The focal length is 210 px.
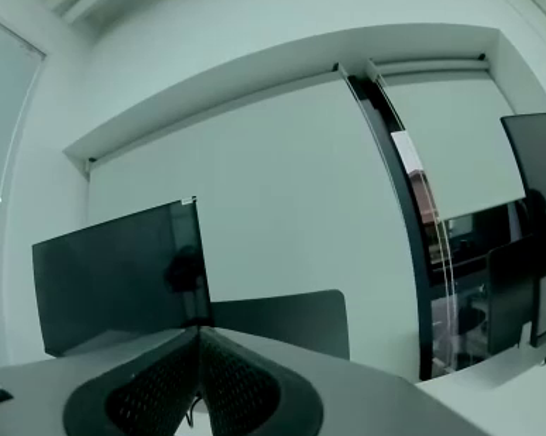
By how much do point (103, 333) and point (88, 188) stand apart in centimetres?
87.9

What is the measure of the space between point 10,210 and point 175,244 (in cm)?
81.8

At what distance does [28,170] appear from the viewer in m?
0.509

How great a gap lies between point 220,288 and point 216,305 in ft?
0.652

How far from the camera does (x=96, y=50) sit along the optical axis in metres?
0.886

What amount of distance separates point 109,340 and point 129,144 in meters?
0.866

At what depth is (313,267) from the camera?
2.076 ft

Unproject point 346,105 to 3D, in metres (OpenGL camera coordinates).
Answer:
(0.272, 0.388, -0.730)

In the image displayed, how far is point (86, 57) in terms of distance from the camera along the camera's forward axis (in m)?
0.877

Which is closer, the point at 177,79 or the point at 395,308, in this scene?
the point at 395,308

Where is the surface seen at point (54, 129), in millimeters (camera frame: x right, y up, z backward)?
(-1033, 479, -650)

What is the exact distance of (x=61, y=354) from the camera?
1.066 ft

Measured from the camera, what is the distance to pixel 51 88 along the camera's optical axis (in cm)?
62.9

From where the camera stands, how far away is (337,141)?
0.706 meters

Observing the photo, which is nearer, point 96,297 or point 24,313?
point 96,297

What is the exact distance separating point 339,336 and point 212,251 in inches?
17.49

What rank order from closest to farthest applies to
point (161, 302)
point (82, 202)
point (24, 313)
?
1. point (161, 302)
2. point (24, 313)
3. point (82, 202)

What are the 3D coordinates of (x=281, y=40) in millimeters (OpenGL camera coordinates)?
(68, 607, -642)

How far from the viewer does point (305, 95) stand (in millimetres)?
756

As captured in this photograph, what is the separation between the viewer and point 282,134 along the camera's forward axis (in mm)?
731

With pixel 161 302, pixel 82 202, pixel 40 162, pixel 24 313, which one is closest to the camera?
pixel 161 302

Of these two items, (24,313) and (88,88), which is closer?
(24,313)

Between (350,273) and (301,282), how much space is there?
144 millimetres
